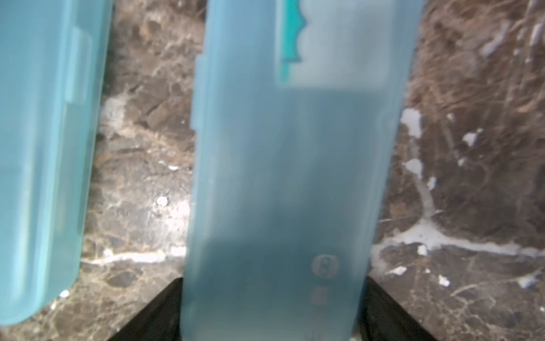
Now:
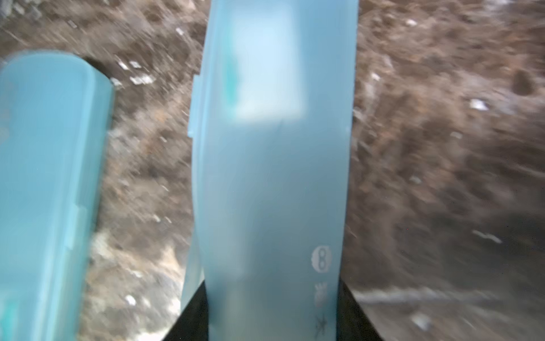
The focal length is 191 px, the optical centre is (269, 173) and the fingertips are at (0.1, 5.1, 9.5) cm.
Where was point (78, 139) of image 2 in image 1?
out of view
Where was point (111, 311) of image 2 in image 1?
[131, 208]
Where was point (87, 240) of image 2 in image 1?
[95, 105]
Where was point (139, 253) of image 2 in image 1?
[174, 136]
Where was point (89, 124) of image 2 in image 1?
out of view
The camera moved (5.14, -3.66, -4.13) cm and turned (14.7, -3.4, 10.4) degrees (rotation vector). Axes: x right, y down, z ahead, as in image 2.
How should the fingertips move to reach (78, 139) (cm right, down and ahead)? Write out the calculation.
Same point in image 1: out of view, so can't triangulate
Depth by eye ~ 12.1 cm
Right of the camera ~ -12.2 cm
Down from the camera ~ -2.0 cm
From the fingertips = (right, down, depth) - fingertips = (-12.2, -2.0, 12.1) - (0.1, 5.1, 9.5) = (-12.3, -7.1, 2.6) cm
If I closed now, would that point be between the fingertips? no
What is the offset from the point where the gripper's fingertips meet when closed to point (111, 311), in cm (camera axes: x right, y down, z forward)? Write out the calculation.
Same point in image 1: (131, 208)
Lens distortion: small
Corrected for the turn = (131, 208) rotated by (-14.7, 3.4, -10.4) degrees = (148, 285)
Disparity in x = 148 - 111 = 37 px
Pixels from centre = 148 - 269 = -121 px
Depth = (focal length * move right - pixels from centre * move ahead) / disparity = (191 * 5.14 - (-121) * (-4.13)) / 37 = (981.74 - 499.73) / 37 = 482.01 / 37 = 13.0 cm
Right of the camera ~ -10.8 cm
Down from the camera ~ 8.8 cm
From the fingertips = (right, down, depth) - fingertips = (-10.8, 8.8, 13.0) - (0.1, 5.1, 9.5) = (-10.9, 3.7, 3.5) cm
If I closed now, would that point be between the fingertips? no
